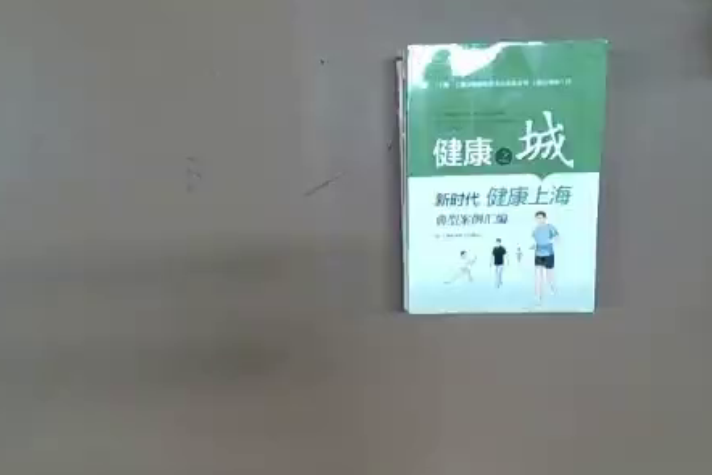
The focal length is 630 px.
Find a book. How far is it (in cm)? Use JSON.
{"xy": [500, 119], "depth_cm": 54.9}
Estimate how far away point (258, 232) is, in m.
0.616
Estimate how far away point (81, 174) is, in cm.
60.8
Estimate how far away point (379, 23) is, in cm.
57.4
